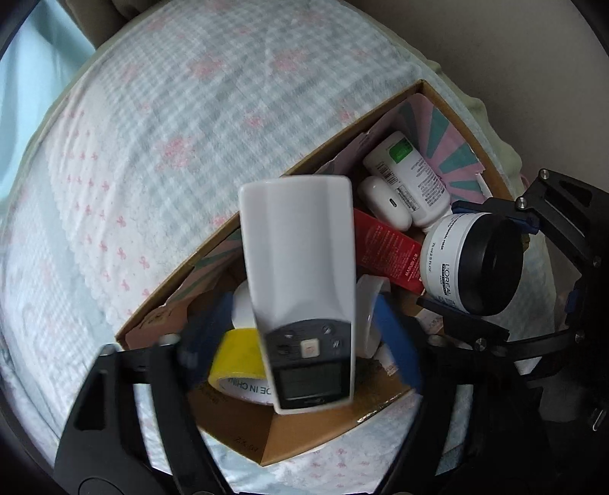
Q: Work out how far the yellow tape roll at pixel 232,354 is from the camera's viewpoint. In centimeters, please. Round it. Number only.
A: 16
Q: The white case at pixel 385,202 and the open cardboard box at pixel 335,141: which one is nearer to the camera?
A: open cardboard box
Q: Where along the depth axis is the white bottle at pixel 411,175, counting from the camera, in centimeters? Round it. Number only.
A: 18
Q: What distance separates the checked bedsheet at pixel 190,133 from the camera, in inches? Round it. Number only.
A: 9
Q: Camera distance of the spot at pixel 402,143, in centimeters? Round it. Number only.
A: 18
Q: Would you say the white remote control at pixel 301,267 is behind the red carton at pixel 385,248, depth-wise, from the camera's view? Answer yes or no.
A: No
